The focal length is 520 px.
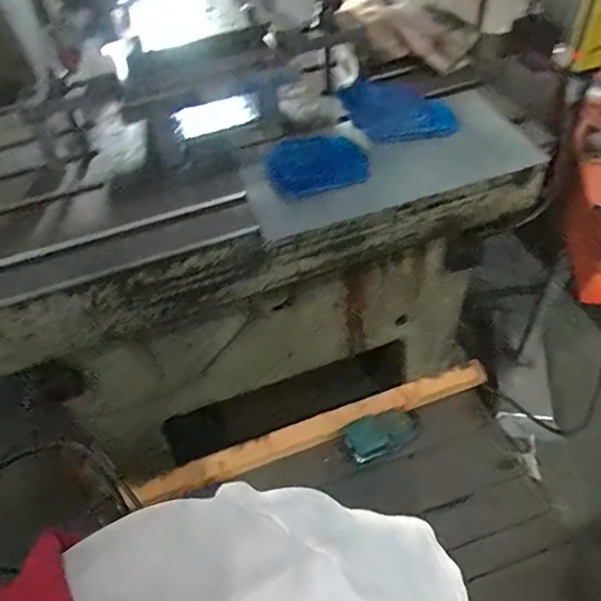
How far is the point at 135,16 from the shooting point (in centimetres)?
84.0

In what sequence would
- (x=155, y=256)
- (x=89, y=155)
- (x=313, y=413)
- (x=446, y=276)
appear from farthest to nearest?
(x=313, y=413)
(x=446, y=276)
(x=89, y=155)
(x=155, y=256)

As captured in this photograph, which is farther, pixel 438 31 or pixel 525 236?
pixel 525 236

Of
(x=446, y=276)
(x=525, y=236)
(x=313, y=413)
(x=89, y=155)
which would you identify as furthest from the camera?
(x=525, y=236)

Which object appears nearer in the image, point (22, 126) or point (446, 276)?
point (22, 126)

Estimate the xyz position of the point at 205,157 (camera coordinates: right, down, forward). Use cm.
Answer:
(-16.4, -24.7, 90.4)

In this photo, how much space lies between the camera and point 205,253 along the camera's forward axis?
809 millimetres

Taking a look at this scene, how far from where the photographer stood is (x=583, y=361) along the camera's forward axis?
1.469 metres

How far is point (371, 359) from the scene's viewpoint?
4.459 ft

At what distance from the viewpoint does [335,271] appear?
1.011 m

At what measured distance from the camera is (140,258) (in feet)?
2.624

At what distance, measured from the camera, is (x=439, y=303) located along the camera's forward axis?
1.242 meters

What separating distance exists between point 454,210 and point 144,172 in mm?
542

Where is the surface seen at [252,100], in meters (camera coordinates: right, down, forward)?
(-0.084, -0.351, 0.922)

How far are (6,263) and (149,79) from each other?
35.8 centimetres

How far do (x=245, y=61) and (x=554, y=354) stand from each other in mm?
1174

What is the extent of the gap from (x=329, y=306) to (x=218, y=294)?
30.3cm

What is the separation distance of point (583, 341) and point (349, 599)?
4.913ft

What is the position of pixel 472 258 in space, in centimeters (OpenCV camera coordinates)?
(37.1, -9.1, 113.0)

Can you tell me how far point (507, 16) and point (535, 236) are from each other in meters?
1.313

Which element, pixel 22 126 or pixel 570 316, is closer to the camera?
pixel 22 126

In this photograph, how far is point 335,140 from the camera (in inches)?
35.89

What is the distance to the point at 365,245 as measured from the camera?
3.022 ft
